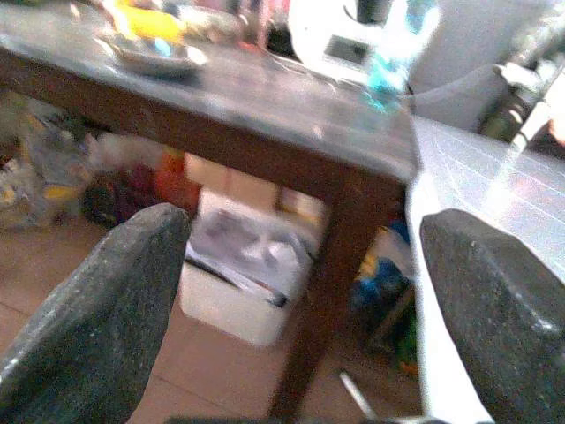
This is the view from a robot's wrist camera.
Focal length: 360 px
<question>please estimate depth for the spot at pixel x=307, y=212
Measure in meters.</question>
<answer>1.090</answer>
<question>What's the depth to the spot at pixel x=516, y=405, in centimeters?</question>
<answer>6.4</answer>
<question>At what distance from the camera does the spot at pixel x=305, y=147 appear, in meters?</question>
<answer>0.468</answer>
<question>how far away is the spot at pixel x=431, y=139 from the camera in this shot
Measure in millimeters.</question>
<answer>568</answer>
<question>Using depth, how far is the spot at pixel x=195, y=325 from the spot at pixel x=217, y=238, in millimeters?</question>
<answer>275</answer>
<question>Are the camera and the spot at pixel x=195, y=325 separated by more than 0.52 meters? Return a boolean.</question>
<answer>true</answer>
